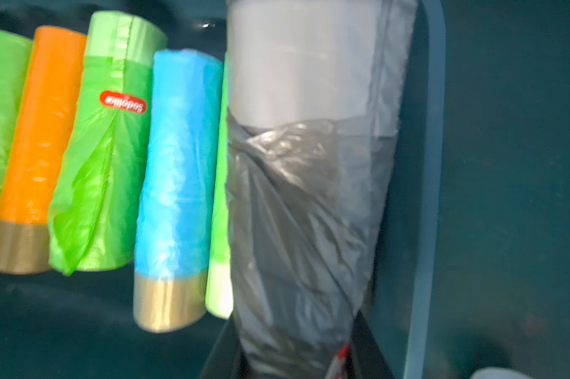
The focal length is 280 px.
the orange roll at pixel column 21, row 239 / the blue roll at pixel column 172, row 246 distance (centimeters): 9.8
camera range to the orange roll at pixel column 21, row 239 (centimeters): 17.2
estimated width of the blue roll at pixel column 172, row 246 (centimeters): 4.1
